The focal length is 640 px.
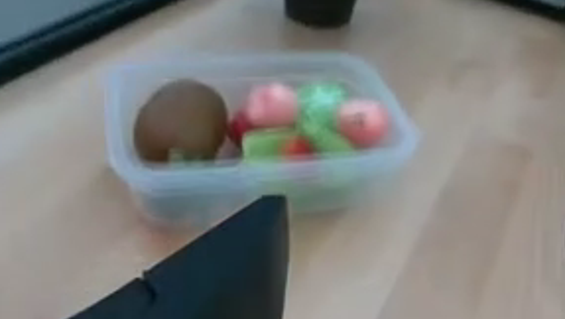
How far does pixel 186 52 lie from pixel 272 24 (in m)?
0.098

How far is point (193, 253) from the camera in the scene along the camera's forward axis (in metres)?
0.085

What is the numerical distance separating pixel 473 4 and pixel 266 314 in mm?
661

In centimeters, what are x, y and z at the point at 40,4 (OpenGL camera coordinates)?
(-73.6, 48.0, -205.9)

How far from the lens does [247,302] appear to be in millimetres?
84

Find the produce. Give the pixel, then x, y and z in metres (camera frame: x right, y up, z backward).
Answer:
(276, 123), at (-0.002, 0.022, -0.385)

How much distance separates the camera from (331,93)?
0.420 meters

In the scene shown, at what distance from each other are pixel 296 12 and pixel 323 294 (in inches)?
12.74

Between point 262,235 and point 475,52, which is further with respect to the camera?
point 475,52

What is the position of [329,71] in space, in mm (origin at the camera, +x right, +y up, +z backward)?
(34, 61, -440)

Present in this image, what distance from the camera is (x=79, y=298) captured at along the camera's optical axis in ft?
1.086

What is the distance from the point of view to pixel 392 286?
0.349 meters

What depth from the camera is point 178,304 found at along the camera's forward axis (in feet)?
0.232

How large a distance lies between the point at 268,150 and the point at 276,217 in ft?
0.909

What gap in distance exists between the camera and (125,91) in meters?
0.386

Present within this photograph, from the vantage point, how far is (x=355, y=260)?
0.362 m

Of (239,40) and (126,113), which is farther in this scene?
(239,40)

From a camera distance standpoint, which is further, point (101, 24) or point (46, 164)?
point (101, 24)
